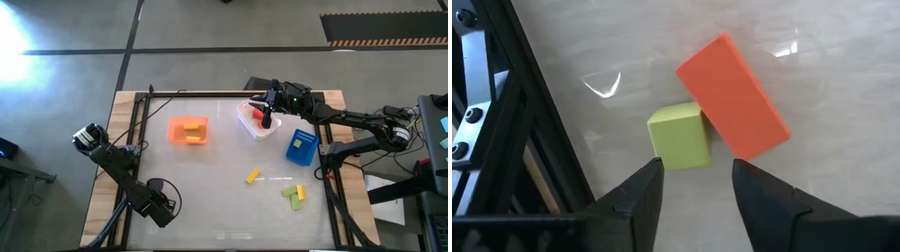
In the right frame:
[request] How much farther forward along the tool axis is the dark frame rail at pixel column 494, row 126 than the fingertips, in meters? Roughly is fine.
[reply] 0.02 m
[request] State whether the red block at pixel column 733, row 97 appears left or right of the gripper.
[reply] right
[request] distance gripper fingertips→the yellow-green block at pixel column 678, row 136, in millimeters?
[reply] 19 mm
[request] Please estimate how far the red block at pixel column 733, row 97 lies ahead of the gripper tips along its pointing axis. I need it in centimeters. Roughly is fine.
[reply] 2 cm
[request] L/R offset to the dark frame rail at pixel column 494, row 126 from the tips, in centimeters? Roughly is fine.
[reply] left 11 cm
